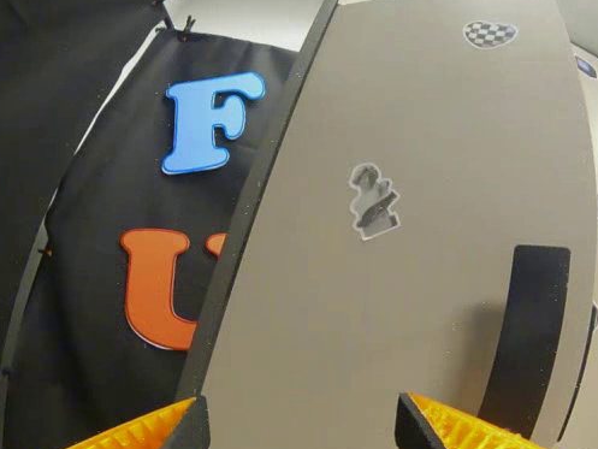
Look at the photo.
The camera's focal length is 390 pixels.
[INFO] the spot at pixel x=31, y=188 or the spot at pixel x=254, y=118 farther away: The spot at pixel x=254, y=118.
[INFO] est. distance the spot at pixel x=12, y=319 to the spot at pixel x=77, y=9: 688 mm.
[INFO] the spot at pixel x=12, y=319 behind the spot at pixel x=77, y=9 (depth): 85 mm.
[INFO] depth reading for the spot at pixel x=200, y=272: 680 mm.
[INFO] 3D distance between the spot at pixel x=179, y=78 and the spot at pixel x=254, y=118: 222 mm.
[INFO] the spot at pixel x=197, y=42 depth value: 842 mm.
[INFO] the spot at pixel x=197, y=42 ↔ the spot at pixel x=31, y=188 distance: 565 mm.
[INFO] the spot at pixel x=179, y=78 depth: 801 mm.
